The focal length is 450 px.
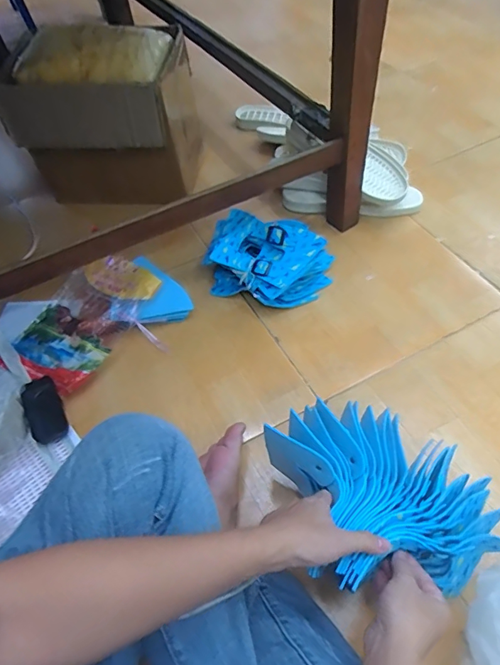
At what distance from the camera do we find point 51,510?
16.64 inches

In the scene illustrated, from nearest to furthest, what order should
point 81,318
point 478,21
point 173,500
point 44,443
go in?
point 173,500, point 44,443, point 81,318, point 478,21

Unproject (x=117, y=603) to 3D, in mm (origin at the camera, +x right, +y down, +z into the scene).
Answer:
(-94, 192, 310)

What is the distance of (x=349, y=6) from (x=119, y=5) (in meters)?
0.933

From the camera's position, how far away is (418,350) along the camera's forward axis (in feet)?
2.421

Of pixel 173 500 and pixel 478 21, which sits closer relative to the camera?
pixel 173 500

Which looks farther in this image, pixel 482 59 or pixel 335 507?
pixel 482 59

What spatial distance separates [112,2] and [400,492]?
145.6cm

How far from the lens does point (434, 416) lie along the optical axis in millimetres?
658

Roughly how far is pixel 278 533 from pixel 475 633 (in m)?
0.229

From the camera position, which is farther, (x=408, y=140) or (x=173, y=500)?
(x=408, y=140)

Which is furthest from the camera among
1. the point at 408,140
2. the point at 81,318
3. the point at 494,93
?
the point at 494,93

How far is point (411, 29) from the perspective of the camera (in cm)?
150.2

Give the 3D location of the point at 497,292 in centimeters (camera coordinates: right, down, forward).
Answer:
(44.2, -7.1, 79.3)

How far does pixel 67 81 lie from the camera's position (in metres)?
0.844

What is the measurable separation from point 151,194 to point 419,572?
0.884m

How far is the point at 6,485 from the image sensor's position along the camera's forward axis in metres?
0.640

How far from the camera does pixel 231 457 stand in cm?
58.7

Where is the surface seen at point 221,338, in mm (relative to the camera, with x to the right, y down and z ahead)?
(-50, 11, 791)

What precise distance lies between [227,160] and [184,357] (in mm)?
595

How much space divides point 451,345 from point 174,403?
0.463m

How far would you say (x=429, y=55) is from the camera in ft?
4.572

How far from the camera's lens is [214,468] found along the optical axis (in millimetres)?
579
